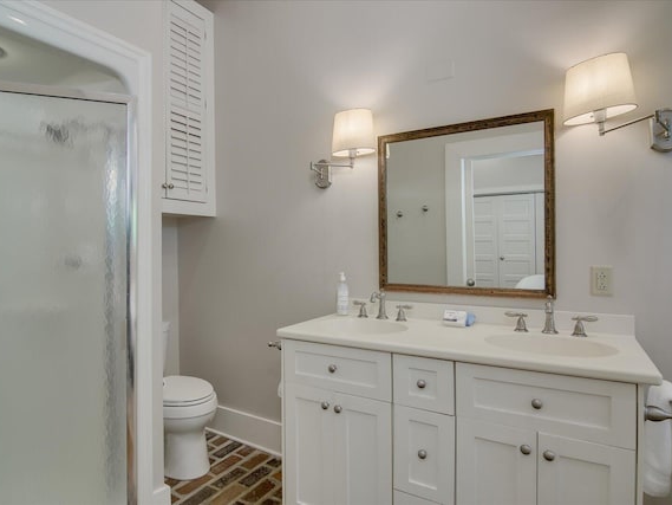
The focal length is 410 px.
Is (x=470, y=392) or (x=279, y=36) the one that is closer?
(x=470, y=392)

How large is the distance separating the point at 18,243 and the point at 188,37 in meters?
1.77

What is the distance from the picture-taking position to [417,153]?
81.0 inches

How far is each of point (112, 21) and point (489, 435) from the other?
7.11ft

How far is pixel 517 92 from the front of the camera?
1.82 m

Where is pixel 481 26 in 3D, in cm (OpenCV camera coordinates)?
(66, -102, 188)

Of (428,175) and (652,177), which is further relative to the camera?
(428,175)

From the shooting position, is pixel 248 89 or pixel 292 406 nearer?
pixel 292 406

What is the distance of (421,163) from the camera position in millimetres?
2053

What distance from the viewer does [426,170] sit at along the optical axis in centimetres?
204

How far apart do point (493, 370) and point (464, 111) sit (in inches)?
47.3

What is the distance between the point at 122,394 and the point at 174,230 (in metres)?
1.55

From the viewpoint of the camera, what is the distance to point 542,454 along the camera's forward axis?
1.28m

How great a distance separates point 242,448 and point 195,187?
1.66 meters

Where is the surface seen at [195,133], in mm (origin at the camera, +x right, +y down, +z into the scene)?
(-898, -761, 2591)

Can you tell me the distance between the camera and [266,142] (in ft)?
8.27

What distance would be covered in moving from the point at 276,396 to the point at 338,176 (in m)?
1.38

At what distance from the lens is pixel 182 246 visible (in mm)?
2899

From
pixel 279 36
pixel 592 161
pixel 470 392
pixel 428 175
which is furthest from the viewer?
pixel 279 36

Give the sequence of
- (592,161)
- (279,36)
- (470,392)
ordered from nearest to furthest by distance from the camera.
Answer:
(470,392), (592,161), (279,36)

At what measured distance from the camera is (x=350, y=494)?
62.8 inches

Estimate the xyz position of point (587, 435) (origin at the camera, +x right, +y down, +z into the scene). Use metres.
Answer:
(0.74, 0.54, 1.23)

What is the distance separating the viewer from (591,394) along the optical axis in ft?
4.01
